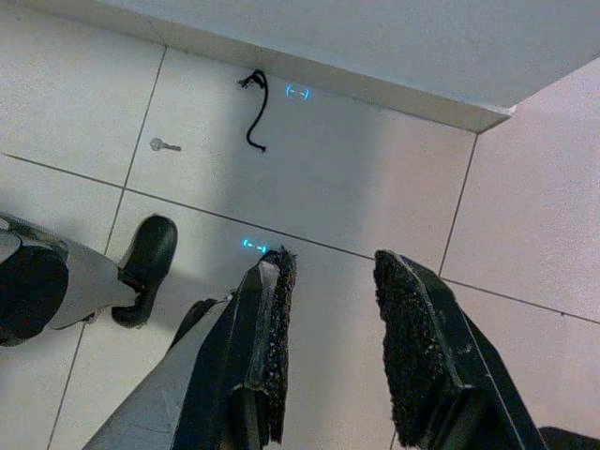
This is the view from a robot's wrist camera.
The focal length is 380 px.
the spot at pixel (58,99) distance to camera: 67 cm.
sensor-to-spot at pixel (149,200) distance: 66 cm.
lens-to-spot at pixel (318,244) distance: 66 cm.
